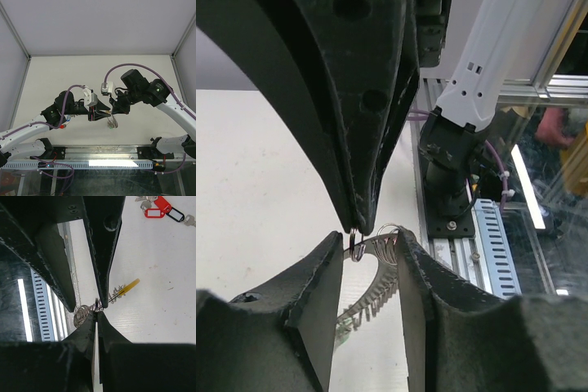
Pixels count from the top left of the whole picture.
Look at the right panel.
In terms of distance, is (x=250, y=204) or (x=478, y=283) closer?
(x=478, y=283)

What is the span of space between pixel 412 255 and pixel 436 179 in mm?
375

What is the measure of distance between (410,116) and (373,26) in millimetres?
566

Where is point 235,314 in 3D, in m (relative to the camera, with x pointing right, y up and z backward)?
(-0.019, -0.015, -0.038)

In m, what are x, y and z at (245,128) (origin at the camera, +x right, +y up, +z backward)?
(-0.272, 0.127, -0.577)

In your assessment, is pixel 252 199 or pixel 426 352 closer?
pixel 426 352

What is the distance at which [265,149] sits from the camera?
549 mm

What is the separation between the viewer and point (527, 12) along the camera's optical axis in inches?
12.56

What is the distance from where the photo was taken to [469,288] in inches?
3.28

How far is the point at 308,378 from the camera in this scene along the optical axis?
0.072 m

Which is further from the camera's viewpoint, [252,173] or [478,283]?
[252,173]

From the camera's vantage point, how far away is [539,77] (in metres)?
0.708

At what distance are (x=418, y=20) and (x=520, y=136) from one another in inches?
22.50

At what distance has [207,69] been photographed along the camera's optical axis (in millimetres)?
663

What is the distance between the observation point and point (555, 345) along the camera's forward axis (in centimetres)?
3.2

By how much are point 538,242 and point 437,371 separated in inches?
18.29

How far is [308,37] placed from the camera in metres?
0.081
